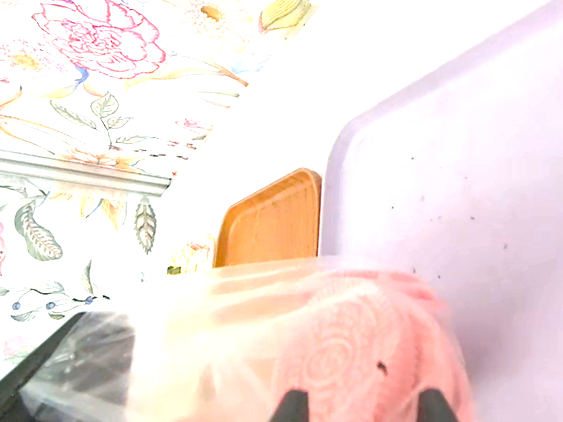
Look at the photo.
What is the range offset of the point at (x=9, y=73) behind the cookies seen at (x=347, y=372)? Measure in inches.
20.5 inches
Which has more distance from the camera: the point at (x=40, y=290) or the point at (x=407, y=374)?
the point at (x=40, y=290)
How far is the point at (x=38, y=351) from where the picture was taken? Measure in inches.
5.2 inches
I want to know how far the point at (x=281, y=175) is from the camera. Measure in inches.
16.1 inches
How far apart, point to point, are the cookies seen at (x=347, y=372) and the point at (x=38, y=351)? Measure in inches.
3.1 inches
